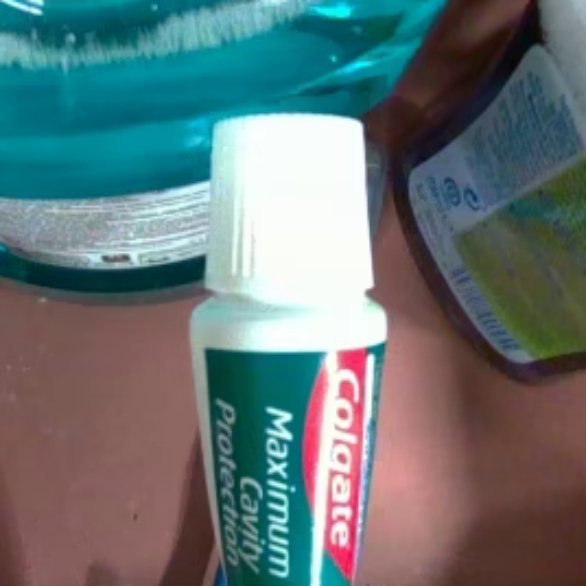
gripper opening for the white cap: 0.6 inches
viewer distance to the white cap: 2.7 inches
